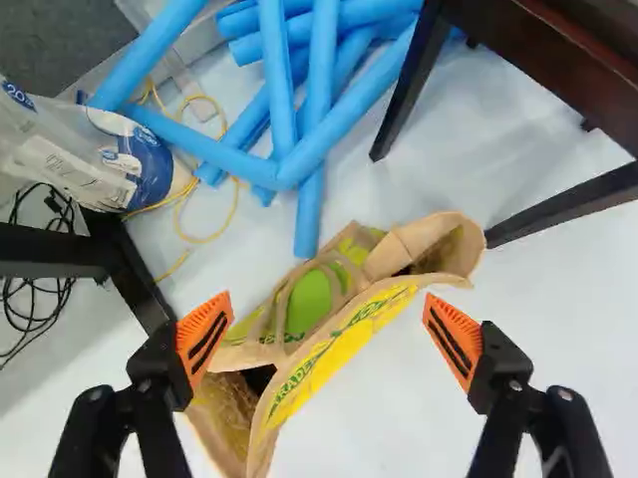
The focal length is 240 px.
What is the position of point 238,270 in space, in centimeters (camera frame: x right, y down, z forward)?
(-23.6, 5.9, 62.6)

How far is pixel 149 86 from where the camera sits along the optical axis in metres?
0.652

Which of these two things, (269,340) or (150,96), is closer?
(269,340)

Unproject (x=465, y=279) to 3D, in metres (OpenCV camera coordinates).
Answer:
(0.169, 0.039, 0.294)

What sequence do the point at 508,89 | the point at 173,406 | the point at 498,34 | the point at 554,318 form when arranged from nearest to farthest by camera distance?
the point at 173,406 < the point at 498,34 < the point at 554,318 < the point at 508,89

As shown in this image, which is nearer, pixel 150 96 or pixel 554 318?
pixel 554 318

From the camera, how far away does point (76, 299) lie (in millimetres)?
636

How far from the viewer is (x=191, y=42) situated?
638mm

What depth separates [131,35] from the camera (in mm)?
560

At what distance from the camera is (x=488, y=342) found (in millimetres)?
120

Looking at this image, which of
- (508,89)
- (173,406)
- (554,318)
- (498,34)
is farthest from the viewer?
(508,89)

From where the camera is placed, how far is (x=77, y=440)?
0.267 ft

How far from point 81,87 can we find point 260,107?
46.7 centimetres

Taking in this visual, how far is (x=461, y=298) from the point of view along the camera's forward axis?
0.591m

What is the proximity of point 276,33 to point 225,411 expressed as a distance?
28.13 inches

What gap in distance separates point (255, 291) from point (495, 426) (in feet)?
1.937

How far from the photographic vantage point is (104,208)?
0.569 metres

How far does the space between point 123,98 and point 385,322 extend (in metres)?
0.810

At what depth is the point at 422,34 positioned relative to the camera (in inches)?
12.49

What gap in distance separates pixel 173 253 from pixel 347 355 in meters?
0.521

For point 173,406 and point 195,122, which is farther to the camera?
point 195,122

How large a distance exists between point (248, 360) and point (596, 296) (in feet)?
2.653

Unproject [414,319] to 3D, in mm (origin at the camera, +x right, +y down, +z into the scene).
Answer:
(213, 178, 591)
